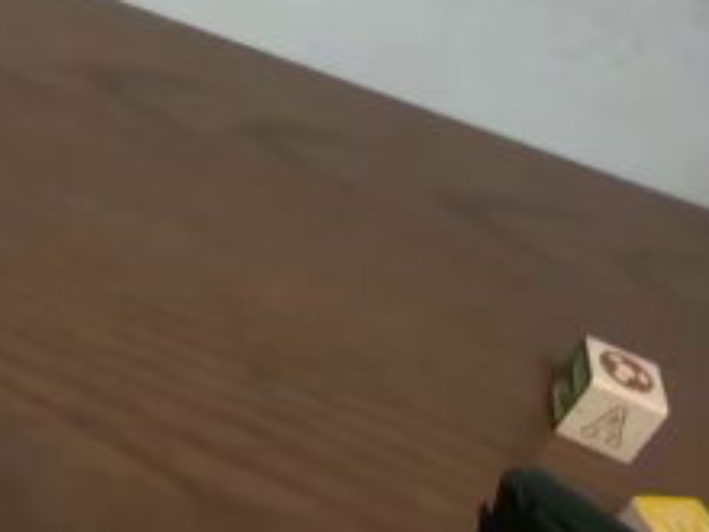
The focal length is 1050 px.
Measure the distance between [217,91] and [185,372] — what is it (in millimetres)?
215

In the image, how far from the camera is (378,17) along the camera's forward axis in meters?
0.597

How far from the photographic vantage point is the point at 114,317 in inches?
14.74

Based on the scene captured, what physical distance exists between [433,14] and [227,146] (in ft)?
0.534

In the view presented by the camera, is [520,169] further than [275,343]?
Yes

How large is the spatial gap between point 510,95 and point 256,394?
314mm

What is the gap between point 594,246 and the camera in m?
0.582

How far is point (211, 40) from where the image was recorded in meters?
0.589

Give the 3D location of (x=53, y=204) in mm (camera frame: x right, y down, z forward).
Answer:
(-120, -24, 408)

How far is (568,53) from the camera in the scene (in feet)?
2.021

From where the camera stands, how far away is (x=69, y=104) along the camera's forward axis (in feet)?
1.552

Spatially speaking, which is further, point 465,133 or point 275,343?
point 465,133

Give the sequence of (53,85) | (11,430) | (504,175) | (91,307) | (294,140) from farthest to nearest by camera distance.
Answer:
1. (504,175)
2. (294,140)
3. (53,85)
4. (91,307)
5. (11,430)

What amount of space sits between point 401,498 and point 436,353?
87 millimetres

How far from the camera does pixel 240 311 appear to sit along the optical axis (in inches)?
16.15

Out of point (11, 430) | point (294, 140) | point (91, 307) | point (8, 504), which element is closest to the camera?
point (8, 504)

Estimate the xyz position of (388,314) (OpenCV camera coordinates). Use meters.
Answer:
(0.012, 0.019, 0.453)

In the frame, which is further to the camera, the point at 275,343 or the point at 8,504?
the point at 275,343

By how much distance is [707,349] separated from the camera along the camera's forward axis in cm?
54.4

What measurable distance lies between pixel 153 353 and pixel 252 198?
0.126 meters

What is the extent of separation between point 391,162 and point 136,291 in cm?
20.6

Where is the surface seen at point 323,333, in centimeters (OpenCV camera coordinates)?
(-1.4, 2.6, 42.3)

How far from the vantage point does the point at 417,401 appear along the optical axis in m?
0.415
